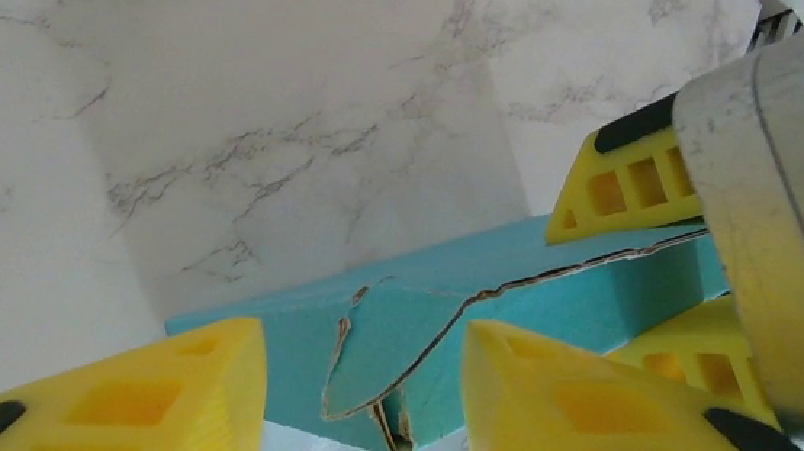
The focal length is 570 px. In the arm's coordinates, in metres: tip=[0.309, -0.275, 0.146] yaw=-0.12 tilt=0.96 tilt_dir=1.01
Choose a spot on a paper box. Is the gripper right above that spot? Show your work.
Paper box: pixel (363, 341)
Where the gripper would land: (177, 351)
Offset right in the picture: about 0.005 m
Offset up in the picture: about 0.002 m
Picture right, in the arm's axes = (cos(yaw), sin(yaw)) = (cos(-0.12), sin(-0.12)) = (0.993, -0.120)
Picture up, in the arm's axes = (-sin(yaw), cos(yaw)) = (0.120, 0.993)
Move = offset right * picture right + offset up * picture up = 0.005 * (0.993, -0.120) + 0.002 * (0.120, 0.993) = (0.005, 0.001) m
New position = tip + move = (0.309, -0.275) + (0.005, 0.001) = (0.314, -0.274) m
Distance to move = sqrt(0.005^2 + 0.001^2) = 0.005 m
Lined up (within 0.02 m)? 0.005 < 0.02, so yes
